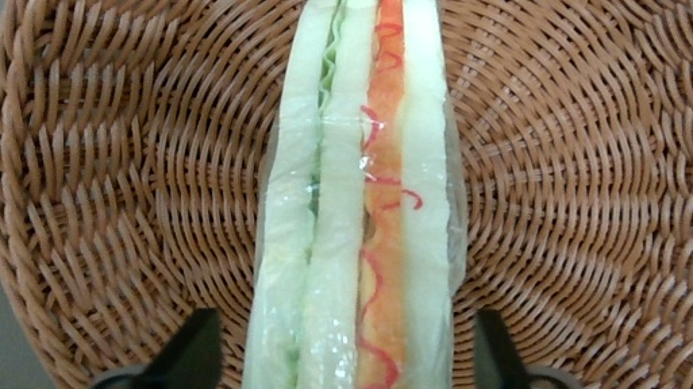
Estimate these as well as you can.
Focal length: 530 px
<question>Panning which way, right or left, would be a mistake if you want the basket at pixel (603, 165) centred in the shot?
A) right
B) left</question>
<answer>B</answer>
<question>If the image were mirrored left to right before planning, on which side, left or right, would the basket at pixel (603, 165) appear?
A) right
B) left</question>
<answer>B</answer>
